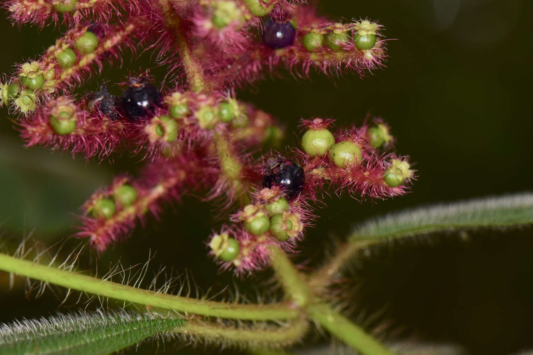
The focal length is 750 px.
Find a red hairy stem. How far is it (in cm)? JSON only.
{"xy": [74, 69], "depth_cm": 10.3}
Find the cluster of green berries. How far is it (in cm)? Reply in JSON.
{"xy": [351, 149], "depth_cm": 10.2}
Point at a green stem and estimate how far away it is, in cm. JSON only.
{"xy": [247, 334], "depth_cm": 11.2}
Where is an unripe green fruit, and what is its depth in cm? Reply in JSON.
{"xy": [345, 154], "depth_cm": 10.2}
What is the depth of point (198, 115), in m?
0.094
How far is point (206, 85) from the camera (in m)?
0.103
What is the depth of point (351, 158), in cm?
10.2
